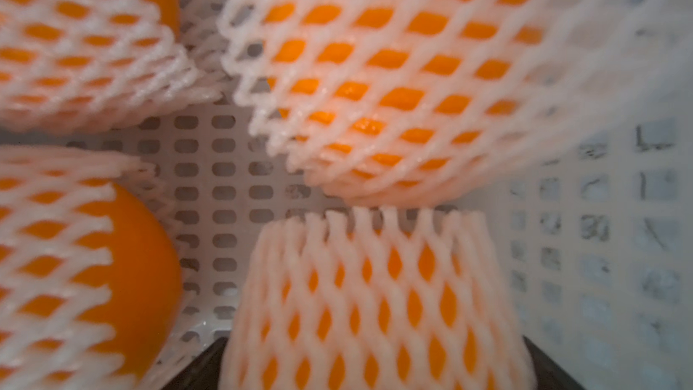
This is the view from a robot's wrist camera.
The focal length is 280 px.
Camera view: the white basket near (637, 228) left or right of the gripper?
right
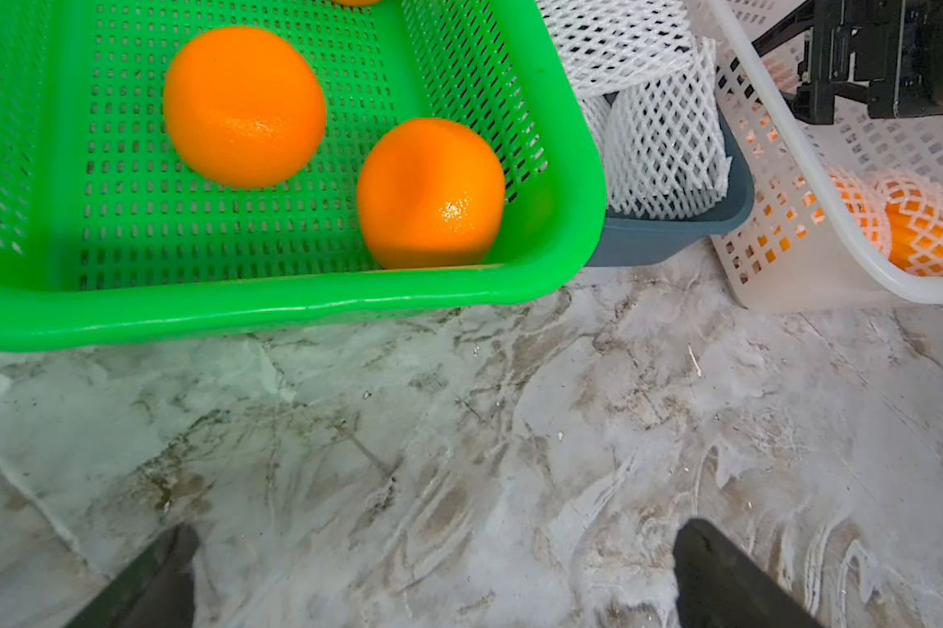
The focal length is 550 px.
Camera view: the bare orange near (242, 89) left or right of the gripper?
left
